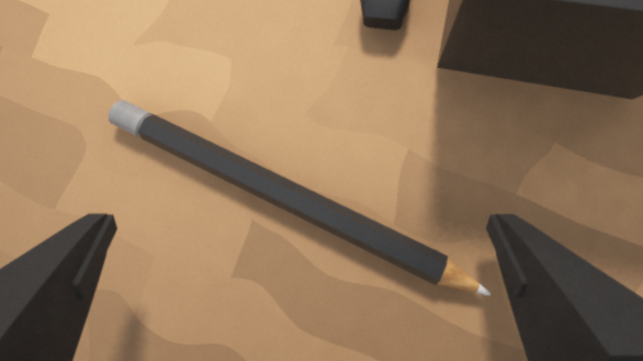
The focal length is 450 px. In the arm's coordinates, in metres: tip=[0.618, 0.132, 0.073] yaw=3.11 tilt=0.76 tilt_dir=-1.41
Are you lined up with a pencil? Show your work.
Pencil: at (294, 199)
Going straight down, the gripper lands at: (312, 218)
Offset right in the image: about -0.005 m
Offset up in the image: about 0.005 m
Image right, in the arm's axes = (cos(yaw), sin(yaw)) = (cos(3.11), sin(3.11)) = (-1.000, 0.032)
Image up, in the arm's axes = (-sin(yaw), cos(yaw)) = (-0.032, -1.000)
Move = offset right * image right + offset up * image up = -0.005 * (-1.000, 0.032) + 0.005 * (-0.032, -1.000) = (0.005, -0.005) m
New position = tip + move = (0.618, 0.132) + (0.005, -0.005) = (0.623, 0.127) m
Distance to move = sqrt(0.005^2 + (-0.005)^2) = 0.007 m
Lined up (within 0.02 m)? 0.007 < 0.02, so yes
